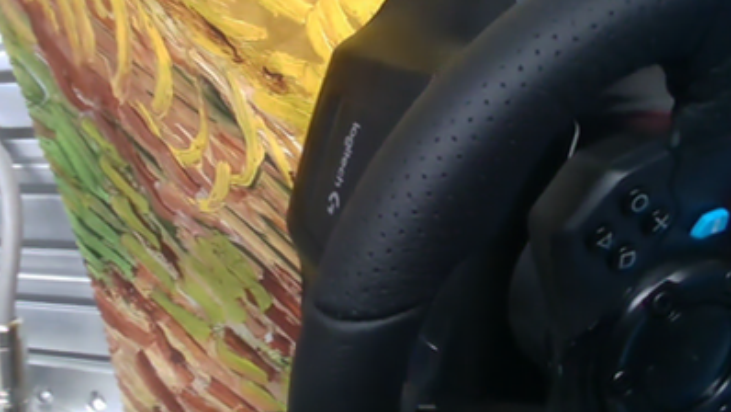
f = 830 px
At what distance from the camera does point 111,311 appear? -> 22.2 in
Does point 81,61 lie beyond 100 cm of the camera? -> no
